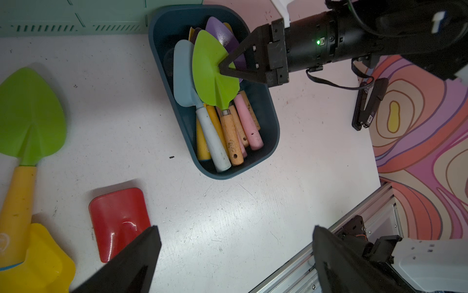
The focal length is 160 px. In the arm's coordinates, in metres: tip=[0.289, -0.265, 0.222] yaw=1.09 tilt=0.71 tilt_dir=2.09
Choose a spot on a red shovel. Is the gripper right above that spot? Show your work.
Red shovel: pixel (117, 210)
Where the gripper would land: (183, 188)
Gap right in the image ≈ -0.090 m
Gap up in the image ≈ -0.021 m
Image right, in the arm's axes = (cos(yaw), sin(yaw)) = (cos(1.09), sin(1.09)) = (0.462, 0.887)
Image up, in the arm's axes = (-sin(yaw), cos(yaw)) = (-0.887, 0.462)
Move = gap right * image right + gap up * image up = -0.090 * (0.462, 0.887) + (-0.021) * (-0.887, 0.462) = (-0.023, -0.090) m
Goal = tip + move = (0.289, -0.265) + (-0.023, -0.090) = (0.266, -0.355) m
Distance to move = sqrt((-0.023)^2 + (-0.090)^2) = 0.093 m
Lined up (within 0.02 m)? 0.093 >= 0.02, so no
